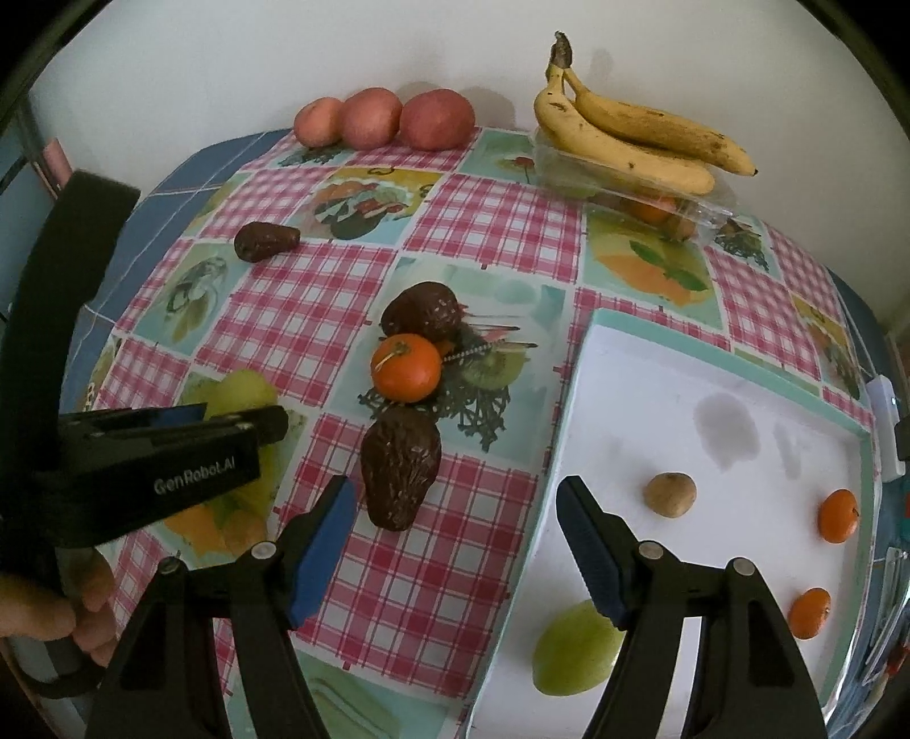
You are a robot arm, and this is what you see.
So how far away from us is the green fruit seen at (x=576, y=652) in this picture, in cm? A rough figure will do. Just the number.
10
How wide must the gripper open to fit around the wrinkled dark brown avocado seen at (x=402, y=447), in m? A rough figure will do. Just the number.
0.03
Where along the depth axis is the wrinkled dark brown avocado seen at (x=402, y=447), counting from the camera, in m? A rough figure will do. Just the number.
0.15
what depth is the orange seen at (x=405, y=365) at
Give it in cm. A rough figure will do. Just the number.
17
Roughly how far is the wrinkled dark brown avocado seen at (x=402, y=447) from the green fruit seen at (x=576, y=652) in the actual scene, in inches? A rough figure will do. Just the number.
4
